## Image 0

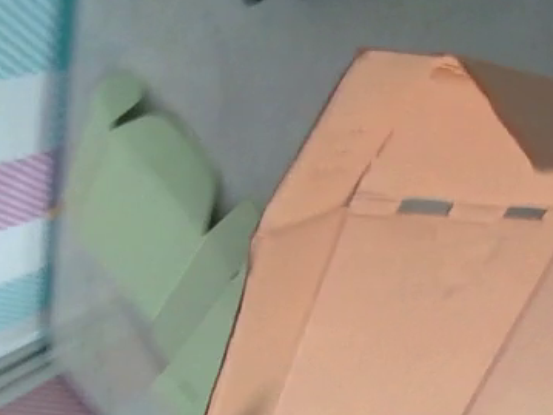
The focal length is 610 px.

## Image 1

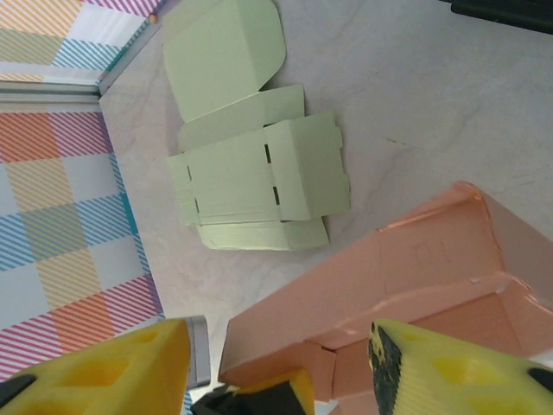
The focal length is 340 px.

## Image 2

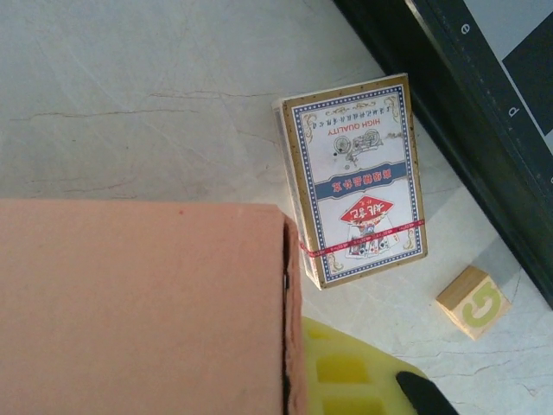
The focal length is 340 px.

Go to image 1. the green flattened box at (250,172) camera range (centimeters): 37.9
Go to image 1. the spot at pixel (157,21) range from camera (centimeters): 49.4
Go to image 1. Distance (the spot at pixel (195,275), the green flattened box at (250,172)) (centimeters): 24.4
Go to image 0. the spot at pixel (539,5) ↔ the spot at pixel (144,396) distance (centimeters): 52.5
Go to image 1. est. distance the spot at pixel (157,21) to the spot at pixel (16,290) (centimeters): 48.1
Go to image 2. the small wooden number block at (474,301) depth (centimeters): 18.8
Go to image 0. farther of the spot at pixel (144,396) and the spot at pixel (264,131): spot at pixel (144,396)
